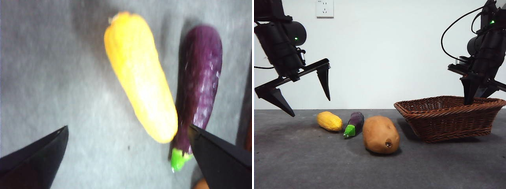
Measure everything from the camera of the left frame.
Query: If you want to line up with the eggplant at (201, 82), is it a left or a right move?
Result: right
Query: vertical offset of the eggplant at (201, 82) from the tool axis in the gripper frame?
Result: 1.6 centimetres up
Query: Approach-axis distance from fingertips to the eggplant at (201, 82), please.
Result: around 6.9 centimetres
